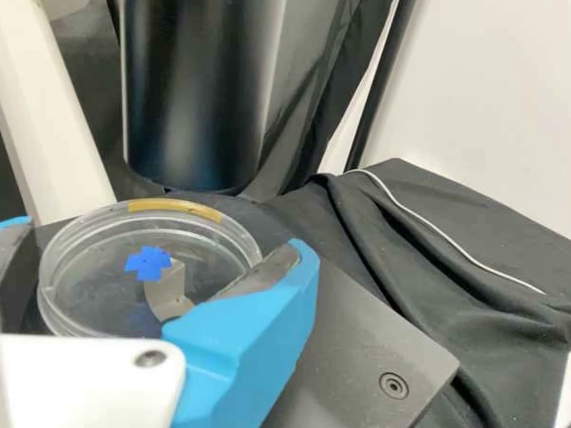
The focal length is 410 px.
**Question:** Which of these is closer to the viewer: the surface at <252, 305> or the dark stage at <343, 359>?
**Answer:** surface at <252, 305>

